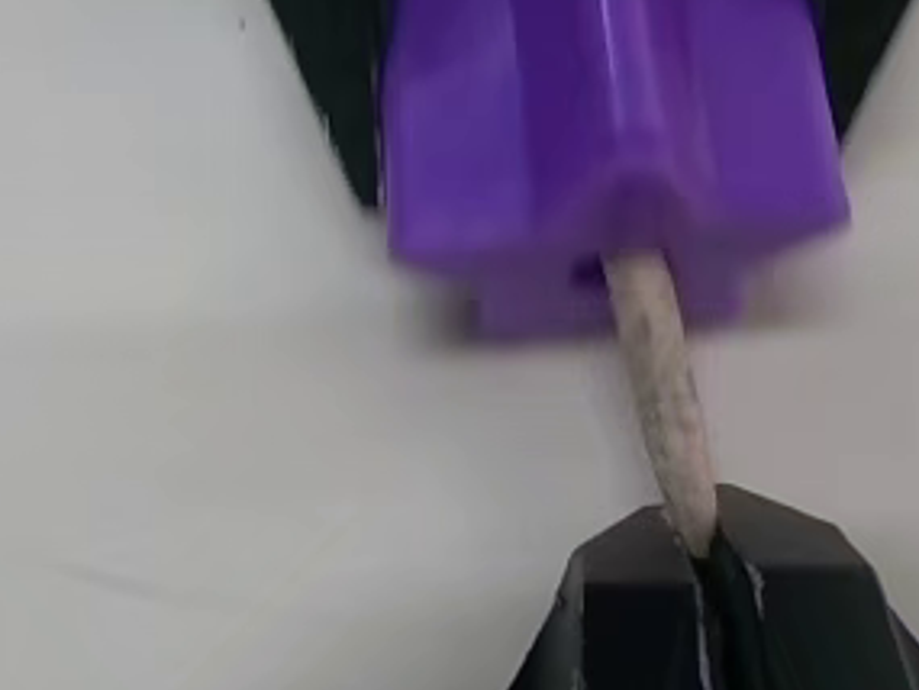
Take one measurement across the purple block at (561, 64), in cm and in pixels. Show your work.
Physical span: about 3.1 cm
Edges: (386, 79), (813, 44)
Span in the image = sqrt((813 - 386)^2 + (79 - 44)^2) = 428 px
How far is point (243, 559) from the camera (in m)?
0.101
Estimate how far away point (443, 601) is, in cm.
10.1
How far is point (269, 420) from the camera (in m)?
0.105
